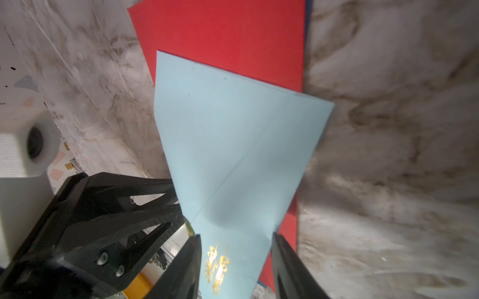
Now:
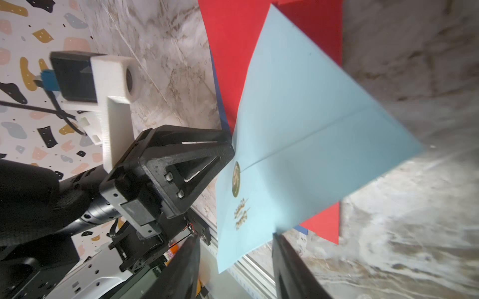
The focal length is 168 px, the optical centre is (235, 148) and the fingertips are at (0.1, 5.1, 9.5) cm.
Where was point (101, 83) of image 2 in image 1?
out of view
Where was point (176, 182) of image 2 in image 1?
[113, 261]
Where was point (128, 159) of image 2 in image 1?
[37, 245]
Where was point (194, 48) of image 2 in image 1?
[142, 84]
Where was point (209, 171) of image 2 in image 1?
[159, 235]
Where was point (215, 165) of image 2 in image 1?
[166, 230]
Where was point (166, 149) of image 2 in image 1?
[98, 227]
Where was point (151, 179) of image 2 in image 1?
[72, 270]
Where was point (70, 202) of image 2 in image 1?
out of view
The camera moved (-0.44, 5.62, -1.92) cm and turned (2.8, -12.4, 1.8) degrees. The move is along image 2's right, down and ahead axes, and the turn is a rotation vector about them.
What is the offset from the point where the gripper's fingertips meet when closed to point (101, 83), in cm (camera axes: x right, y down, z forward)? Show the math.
In image 1: out of view, so can't triangulate
Estimated depth ≈ 11.8 cm
Right of the camera ≈ -9.5 cm
Down from the camera ≈ -4.3 cm
From the fingertips = (right, down, depth) - fingertips = (-9.5, -4.3, 11.8) - (0.1, 5.1, 9.5) = (-9.6, -9.4, 2.3) cm
Between the fingers? no
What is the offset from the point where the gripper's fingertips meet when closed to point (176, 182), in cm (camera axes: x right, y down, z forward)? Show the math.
In image 1: (113, 261)
Lens distortion: small
Corrected for the turn = (113, 261) rotated by (-2.8, 12.4, -1.8) degrees = (162, 262)
Parallax in y = 262 - 182 = 80 px
Pixels from centre = 262 - 148 = 114 px
Depth = (focal length × move down - pixels from centre × move ahead) / parallax = (168 × 5.62 - 114 × (-1.92)) / 80 = (944.16 - (-218.88)) / 80 = 1163.04 / 80 = 14.5 cm
Right of the camera ≈ -5.1 cm
Down from the camera ≈ 2.7 cm
From the fingertips = (right, down, depth) - fingertips = (-5.1, 2.7, 14.5) - (0.1, 5.1, 9.5) = (-5.2, -2.4, 5.0) cm
Between the fingers? no
